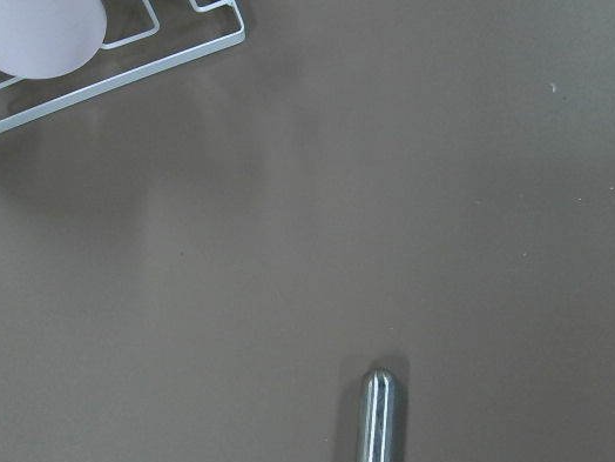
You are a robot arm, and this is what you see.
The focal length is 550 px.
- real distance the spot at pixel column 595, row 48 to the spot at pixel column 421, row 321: 24.0 cm.
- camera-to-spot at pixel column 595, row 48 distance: 41.2 cm.
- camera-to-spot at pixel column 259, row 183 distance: 38.4 cm.
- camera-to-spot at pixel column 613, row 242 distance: 39.3 cm.
